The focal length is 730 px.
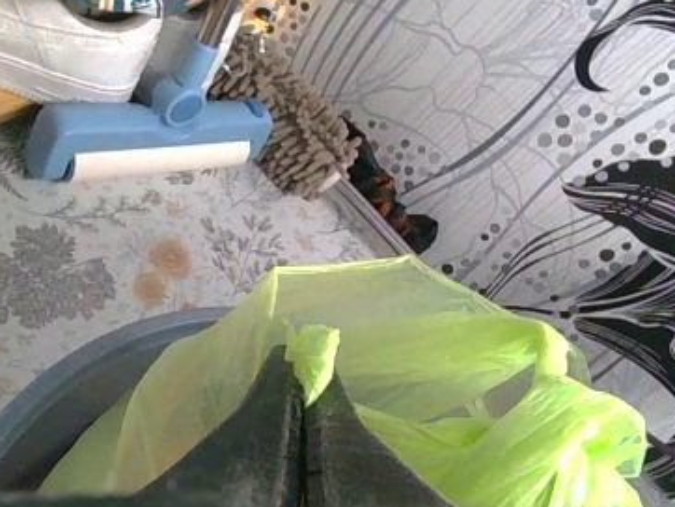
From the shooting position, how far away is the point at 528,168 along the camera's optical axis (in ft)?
2.64

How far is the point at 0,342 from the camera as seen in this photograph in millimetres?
492

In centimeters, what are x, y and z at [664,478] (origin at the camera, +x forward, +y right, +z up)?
(86.4, 39.2, -27.0)

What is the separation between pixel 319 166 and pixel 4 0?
0.33 metres

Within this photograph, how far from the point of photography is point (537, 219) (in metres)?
0.82

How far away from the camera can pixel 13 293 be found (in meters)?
0.52

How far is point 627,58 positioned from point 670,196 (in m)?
0.14

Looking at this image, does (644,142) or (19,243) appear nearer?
(19,243)

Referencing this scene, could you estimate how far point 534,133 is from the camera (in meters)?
0.79

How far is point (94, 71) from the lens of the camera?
56.4cm

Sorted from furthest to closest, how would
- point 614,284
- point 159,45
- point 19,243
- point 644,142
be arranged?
1. point 614,284
2. point 644,142
3. point 159,45
4. point 19,243

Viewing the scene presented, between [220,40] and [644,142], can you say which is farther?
[644,142]

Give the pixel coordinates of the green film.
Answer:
[459, 375]

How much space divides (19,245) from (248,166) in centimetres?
26.9

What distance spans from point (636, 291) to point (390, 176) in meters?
0.31

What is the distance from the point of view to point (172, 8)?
1.613 ft

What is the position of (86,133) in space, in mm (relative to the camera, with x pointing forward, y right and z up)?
(559, -195, 93)

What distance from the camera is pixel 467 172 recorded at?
0.84 m
